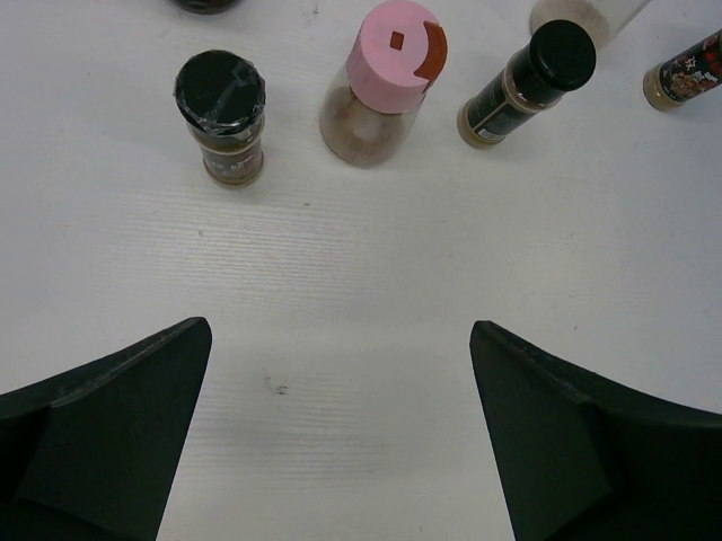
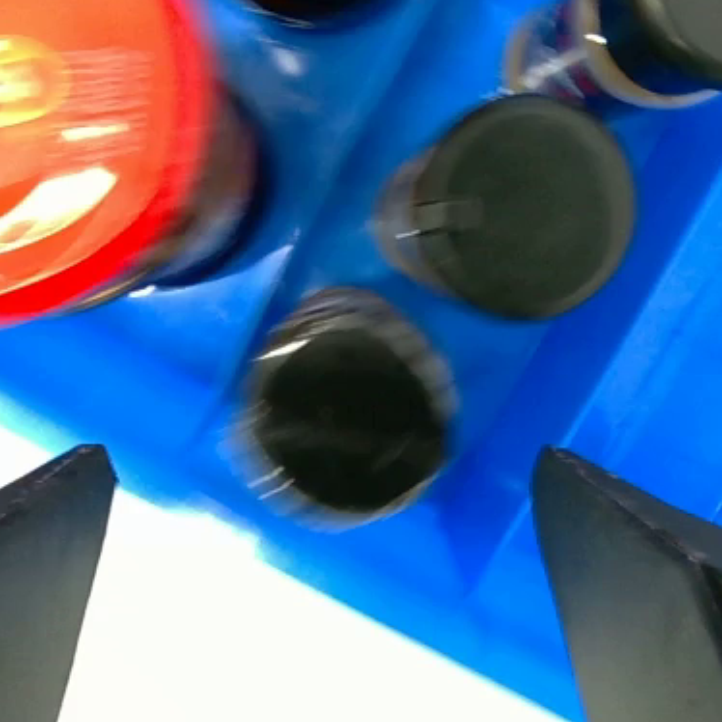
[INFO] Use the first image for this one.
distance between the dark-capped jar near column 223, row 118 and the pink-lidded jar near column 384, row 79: 8 centimeters
